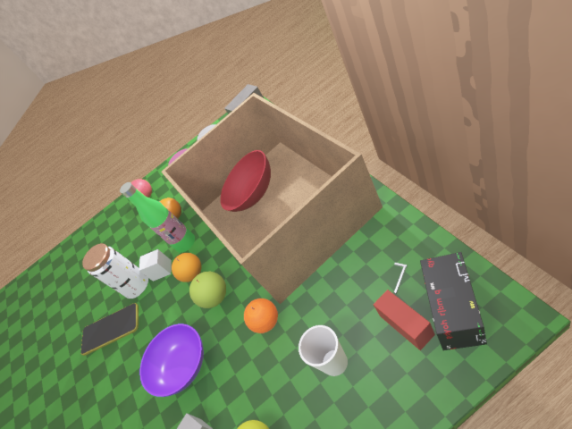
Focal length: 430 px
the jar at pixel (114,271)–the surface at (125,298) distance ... 5 inches
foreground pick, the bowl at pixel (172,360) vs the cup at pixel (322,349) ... The cup
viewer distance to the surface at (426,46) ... 42 inches
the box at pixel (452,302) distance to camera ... 26 inches
